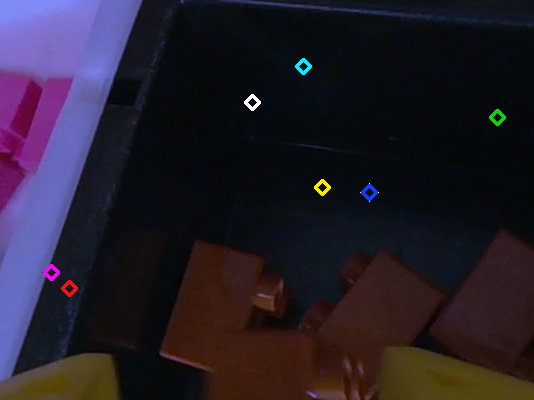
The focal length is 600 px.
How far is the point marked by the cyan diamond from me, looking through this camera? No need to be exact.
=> 15 centimeters
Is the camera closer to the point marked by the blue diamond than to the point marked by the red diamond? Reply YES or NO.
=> NO
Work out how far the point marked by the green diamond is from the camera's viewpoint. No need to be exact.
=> 15 centimeters
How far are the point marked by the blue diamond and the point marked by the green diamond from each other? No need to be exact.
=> 5 centimeters
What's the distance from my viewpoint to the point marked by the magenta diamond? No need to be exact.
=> 12 centimeters
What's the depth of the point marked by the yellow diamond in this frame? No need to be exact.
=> 19 centimeters
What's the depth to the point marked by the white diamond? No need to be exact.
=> 17 centimeters
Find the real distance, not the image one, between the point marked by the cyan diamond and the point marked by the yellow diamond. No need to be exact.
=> 5 centimeters
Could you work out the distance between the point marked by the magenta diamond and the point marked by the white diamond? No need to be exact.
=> 8 centimeters
